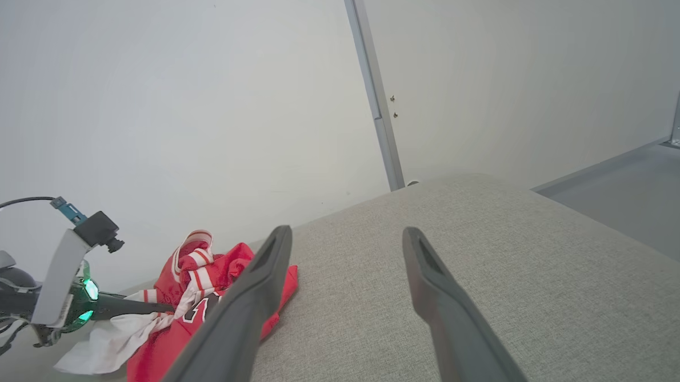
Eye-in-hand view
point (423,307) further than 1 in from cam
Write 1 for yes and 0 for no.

1

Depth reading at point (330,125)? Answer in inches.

25.6 in

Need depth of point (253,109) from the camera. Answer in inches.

23.6 in

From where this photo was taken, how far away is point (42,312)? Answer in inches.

10.2 in

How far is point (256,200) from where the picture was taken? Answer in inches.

25.7 in

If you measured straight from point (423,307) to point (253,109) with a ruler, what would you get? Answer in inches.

23.3 in

